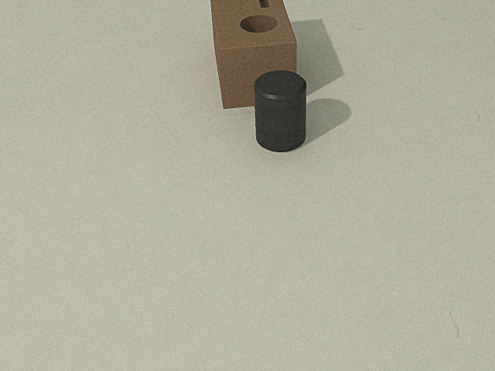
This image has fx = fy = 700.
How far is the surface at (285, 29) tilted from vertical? 90 deg
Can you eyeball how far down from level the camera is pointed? 41 deg
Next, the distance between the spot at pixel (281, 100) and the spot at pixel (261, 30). 7.7 cm
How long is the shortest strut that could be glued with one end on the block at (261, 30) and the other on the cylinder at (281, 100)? 1.9 cm
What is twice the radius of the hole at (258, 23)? 2.0 cm
